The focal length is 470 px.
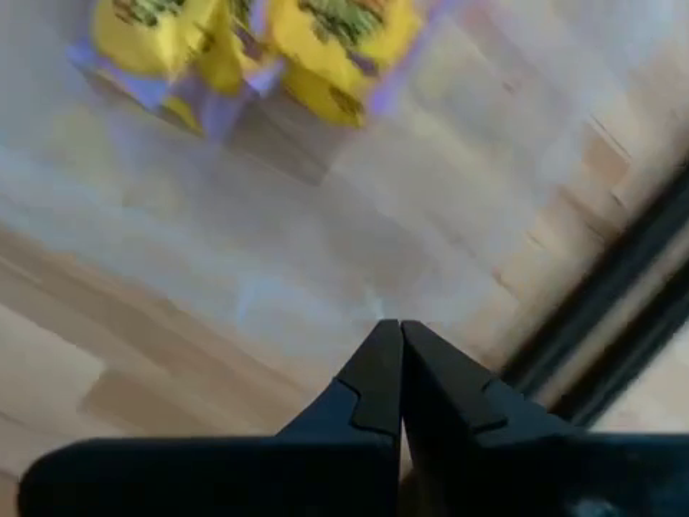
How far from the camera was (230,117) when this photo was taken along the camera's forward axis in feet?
0.793

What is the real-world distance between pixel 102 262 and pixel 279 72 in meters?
0.137

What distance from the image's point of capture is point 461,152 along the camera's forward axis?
26.7 centimetres

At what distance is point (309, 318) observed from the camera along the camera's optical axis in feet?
0.920

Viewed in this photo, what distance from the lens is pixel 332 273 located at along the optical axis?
0.275 m

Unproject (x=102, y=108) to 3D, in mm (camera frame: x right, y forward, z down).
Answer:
(-118, 230, -73)

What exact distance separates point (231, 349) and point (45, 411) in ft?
0.355

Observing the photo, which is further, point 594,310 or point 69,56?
point 594,310

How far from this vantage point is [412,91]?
0.253 m

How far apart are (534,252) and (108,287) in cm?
25.3

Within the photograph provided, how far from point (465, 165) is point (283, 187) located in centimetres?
10.6

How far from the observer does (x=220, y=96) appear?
0.759 ft

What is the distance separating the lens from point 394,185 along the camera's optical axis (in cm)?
26.6

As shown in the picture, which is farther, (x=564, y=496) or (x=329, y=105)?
(x=329, y=105)

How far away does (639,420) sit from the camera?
0.345 meters

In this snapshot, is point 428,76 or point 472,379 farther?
point 428,76

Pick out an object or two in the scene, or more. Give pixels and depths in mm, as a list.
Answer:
- black frame rail (642, 236): 300 mm

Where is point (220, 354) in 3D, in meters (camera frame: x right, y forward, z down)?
(-0.073, 0.277, 0.056)
